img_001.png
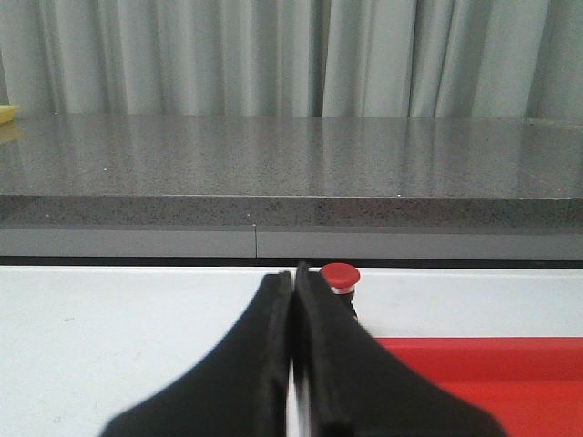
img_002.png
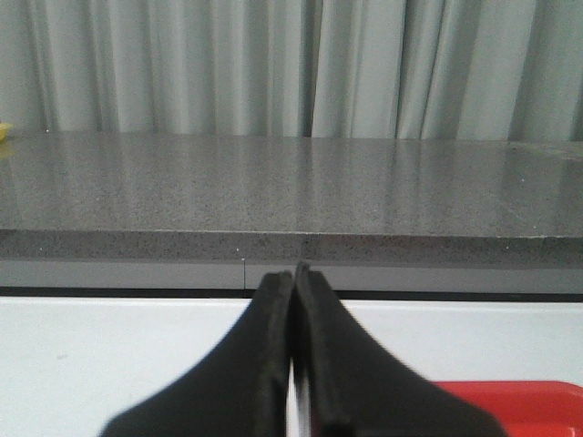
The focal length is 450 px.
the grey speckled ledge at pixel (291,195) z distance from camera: 27.8 inches
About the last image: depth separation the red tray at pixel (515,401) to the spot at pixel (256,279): 7.5 inches
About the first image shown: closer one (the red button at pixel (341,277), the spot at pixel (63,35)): the red button at pixel (341,277)
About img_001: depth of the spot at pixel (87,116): 43.6 inches
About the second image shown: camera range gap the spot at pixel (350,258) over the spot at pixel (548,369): 4.0 inches
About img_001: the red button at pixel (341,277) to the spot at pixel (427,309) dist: 5.7 inches
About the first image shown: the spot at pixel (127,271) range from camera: 22.4 inches
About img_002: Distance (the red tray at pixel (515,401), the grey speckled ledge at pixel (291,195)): 16.0 inches
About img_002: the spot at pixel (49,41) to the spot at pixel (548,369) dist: 46.2 inches
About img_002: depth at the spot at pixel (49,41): 42.1 inches
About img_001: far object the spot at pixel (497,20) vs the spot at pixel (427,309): the spot at pixel (497,20)
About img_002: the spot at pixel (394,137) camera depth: 45.2 inches
